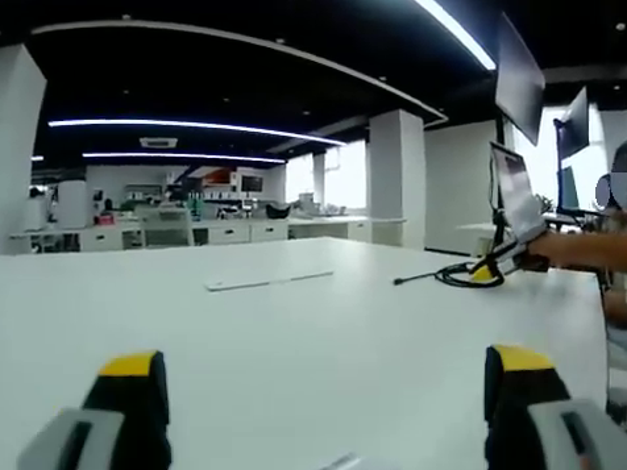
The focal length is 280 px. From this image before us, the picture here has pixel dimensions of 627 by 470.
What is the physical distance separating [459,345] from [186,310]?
1.266 ft

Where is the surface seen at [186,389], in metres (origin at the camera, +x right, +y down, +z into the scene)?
(-0.114, 0.139, 0.202)

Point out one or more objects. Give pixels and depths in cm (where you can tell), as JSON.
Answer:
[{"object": "thin flat strip", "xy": [270, 283], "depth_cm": 55.1}, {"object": "coiled black cable", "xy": [469, 277]}, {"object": "white table", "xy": [290, 331], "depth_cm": 34.4}, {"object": "laptop", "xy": [510, 188], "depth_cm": 77.5}]

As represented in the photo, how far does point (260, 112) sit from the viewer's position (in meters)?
4.653

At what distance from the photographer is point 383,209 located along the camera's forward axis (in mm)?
4694

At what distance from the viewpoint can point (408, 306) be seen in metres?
0.417

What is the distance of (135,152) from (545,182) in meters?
8.135

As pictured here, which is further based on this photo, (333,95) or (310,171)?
(310,171)

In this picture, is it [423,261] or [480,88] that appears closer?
[423,261]

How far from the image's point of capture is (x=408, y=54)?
280.5 cm

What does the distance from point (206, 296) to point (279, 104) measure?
4.595m

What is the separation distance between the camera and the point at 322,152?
6098mm

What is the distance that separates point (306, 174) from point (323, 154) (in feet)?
1.929

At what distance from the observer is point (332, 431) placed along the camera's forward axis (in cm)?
16.4

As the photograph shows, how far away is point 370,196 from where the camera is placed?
4.983 m

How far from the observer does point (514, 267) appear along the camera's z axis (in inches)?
16.82

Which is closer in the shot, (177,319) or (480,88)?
(177,319)

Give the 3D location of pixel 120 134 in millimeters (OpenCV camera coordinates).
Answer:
(-4164, -2089, 4608)
